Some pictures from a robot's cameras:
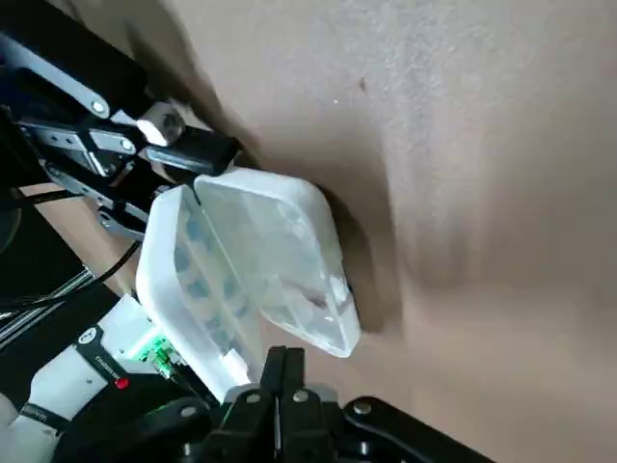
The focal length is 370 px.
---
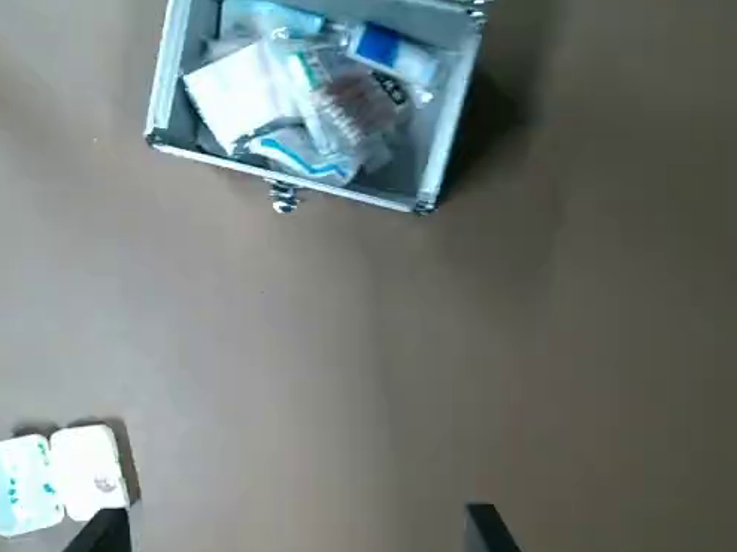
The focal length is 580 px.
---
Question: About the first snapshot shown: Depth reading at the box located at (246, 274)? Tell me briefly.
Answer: It's about 0.210 meters away.

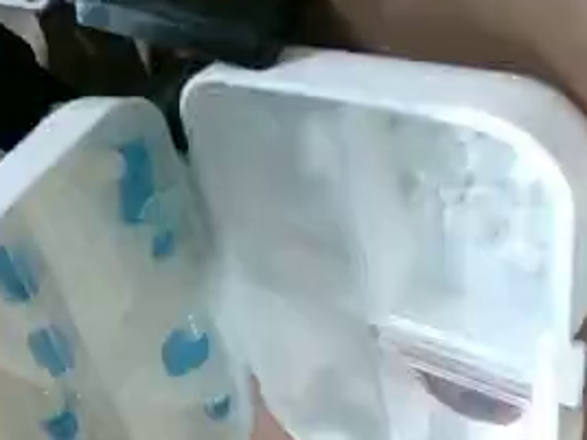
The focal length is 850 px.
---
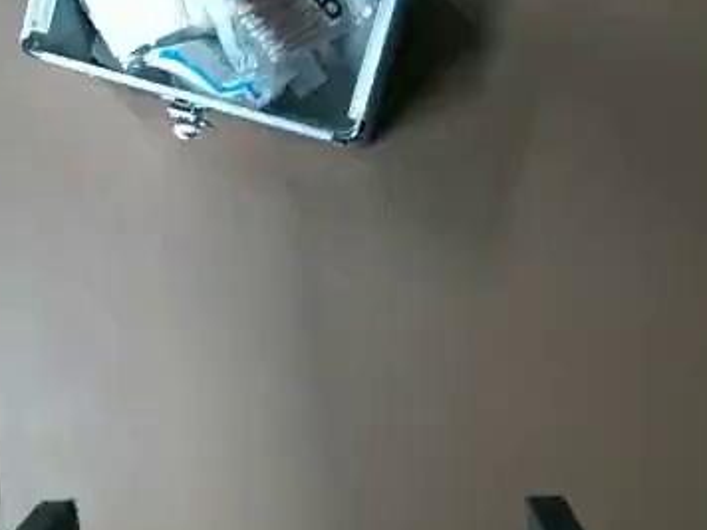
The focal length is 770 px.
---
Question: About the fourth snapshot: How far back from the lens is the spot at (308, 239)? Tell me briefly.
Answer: About 0.646 meters from the camera.

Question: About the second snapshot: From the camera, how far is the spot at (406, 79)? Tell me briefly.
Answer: Maybe 0.554 meters.

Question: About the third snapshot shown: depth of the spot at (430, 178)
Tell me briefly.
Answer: 0.140 meters.

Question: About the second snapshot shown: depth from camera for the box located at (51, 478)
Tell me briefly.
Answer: I'd say 0.630 meters.

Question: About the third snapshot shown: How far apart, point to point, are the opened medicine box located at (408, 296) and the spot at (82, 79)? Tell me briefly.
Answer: I get 0.107 meters.

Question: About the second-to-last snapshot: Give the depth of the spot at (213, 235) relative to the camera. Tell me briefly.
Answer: Around 0.185 meters.

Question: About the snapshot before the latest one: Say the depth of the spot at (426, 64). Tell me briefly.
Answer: Its depth is about 0.140 meters.

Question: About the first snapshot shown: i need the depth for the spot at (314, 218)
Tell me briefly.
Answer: The depth is 0.143 meters.

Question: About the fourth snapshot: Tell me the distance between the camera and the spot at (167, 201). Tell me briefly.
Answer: The depth is 0.654 meters.

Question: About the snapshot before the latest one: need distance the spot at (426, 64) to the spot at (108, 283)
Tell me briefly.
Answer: roughly 0.072 meters

